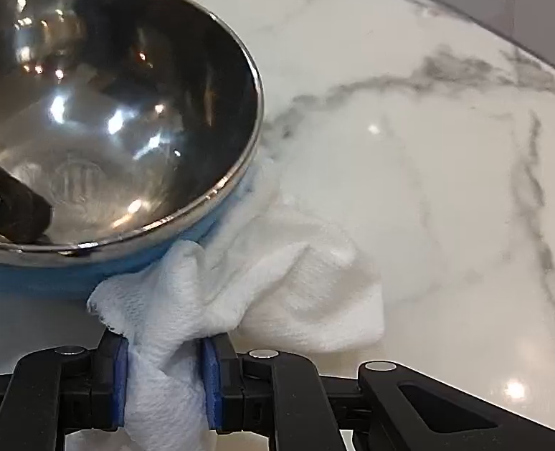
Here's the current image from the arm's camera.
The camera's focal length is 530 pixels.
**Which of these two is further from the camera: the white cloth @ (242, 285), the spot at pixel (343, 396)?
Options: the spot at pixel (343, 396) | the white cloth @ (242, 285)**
the white cloth @ (242, 285)

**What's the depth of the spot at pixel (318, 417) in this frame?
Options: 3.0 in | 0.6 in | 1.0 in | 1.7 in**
3.0 in

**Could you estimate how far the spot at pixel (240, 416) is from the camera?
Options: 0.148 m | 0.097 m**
0.097 m

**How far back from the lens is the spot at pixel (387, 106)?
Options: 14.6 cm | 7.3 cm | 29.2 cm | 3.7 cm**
29.2 cm

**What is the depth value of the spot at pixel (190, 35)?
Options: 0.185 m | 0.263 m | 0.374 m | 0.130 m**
0.185 m

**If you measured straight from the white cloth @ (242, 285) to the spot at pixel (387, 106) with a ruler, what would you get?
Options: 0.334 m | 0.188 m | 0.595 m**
0.188 m

